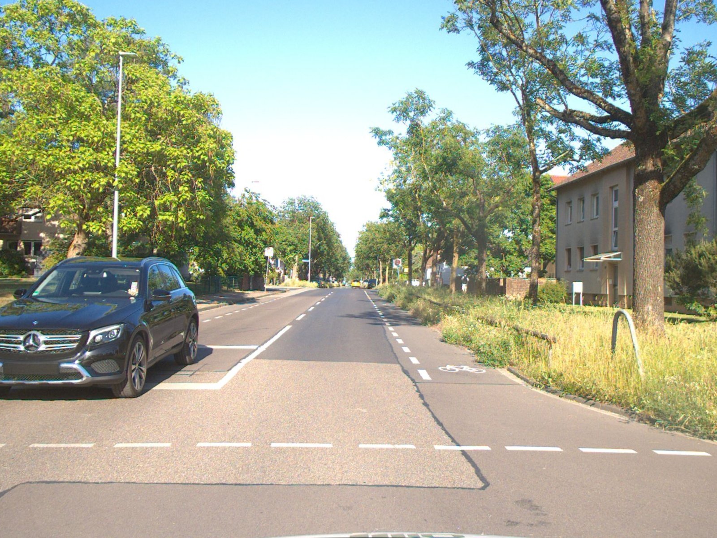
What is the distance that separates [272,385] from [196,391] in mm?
1007

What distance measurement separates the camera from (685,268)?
2131 centimetres

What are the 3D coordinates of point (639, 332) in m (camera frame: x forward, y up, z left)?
(10.42, -0.88, -4.06)

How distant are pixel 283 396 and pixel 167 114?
1962 cm

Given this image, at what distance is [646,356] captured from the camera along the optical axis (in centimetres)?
874

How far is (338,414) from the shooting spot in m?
7.49

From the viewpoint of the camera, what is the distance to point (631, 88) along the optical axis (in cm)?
1170

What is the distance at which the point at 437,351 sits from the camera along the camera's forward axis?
14.2 meters

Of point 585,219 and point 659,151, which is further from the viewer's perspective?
point 585,219

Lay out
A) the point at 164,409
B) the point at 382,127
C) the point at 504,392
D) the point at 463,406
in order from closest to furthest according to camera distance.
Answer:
the point at 164,409 → the point at 463,406 → the point at 504,392 → the point at 382,127

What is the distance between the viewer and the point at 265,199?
5742cm

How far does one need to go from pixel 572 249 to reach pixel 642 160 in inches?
1262

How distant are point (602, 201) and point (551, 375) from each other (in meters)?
31.4

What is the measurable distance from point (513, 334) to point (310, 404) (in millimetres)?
5384

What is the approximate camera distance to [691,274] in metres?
21.3

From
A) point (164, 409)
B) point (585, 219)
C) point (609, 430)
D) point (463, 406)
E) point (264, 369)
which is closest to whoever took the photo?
point (609, 430)

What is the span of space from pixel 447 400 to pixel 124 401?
12.1 ft

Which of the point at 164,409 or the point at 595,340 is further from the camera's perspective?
the point at 595,340

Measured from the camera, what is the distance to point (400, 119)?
31514mm

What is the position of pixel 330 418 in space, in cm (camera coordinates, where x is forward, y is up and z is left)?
(736, -144, 29)

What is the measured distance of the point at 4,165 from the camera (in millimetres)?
28879

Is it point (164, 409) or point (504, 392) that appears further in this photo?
point (504, 392)

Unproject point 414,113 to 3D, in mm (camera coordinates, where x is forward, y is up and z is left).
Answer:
(31018, 6370, -2418)
